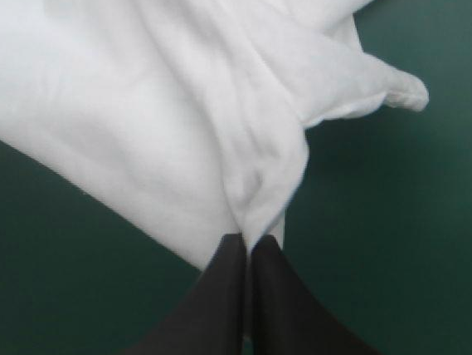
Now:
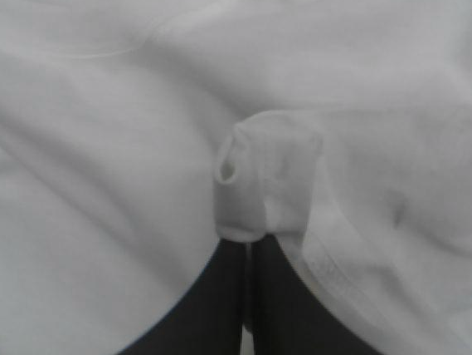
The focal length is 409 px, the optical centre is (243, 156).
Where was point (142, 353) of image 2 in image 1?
on the gripper
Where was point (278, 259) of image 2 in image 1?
on the gripper
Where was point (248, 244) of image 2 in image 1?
on the gripper
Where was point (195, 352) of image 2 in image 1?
on the gripper
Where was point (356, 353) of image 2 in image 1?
on the gripper
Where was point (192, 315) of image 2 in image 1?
on the gripper
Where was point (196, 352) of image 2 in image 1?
on the gripper
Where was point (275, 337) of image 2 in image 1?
on the gripper
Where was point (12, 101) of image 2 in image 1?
out of view
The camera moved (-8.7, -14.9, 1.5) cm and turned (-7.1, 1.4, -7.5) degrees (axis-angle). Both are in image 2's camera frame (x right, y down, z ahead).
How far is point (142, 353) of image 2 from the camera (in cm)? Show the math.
Same point in image 1: it moves with the camera, so can't triangulate
Depth ≈ 6.4 cm
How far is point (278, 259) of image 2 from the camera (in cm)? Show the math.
Same point in image 1: it moves with the camera, so can't triangulate
Depth ≈ 10.1 cm
